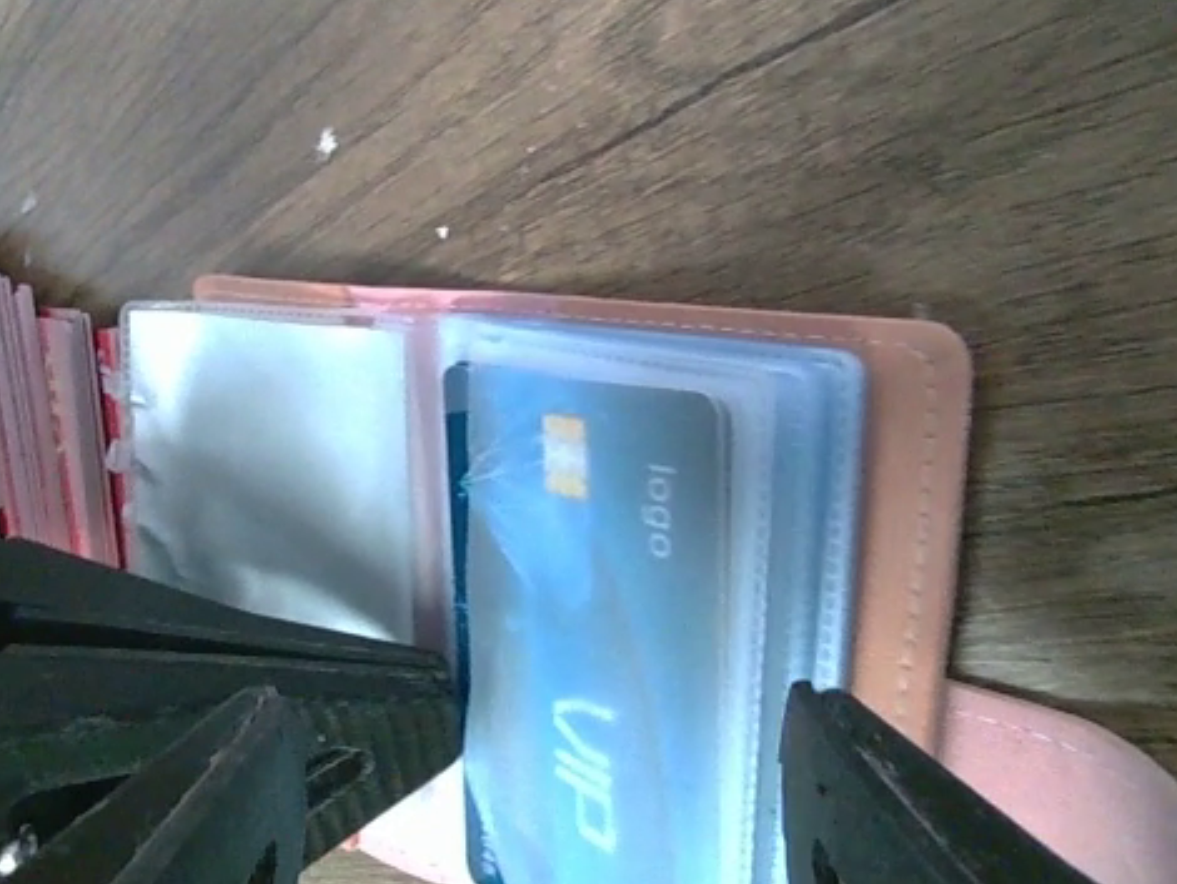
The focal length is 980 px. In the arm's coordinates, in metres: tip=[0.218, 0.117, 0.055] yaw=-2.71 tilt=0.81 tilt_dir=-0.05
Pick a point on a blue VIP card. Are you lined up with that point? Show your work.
Blue VIP card: pixel (594, 482)
Spot straight below the gripper: (706, 666)
Offset right in the image ≈ -0.017 m
Offset up in the image ≈ 0.020 m
Image right, in the arm's axes = (cos(yaw), sin(yaw)) = (cos(-2.71), sin(-2.71)) = (-0.908, -0.418)
Image up, in the arm's axes = (-sin(yaw), cos(yaw)) = (0.418, -0.908)
Move = offset right × image right + offset up × image up = -0.017 × (-0.908, -0.418) + 0.020 × (0.418, -0.908) = (0.024, -0.011) m
Goal = tip + move = (0.218, 0.117) + (0.024, -0.011) = (0.242, 0.106) m
Distance to move = √(0.024² + (-0.011)²) = 0.026 m
Lined up (within 0.02 m)? 0.026 ≥ 0.02, so no
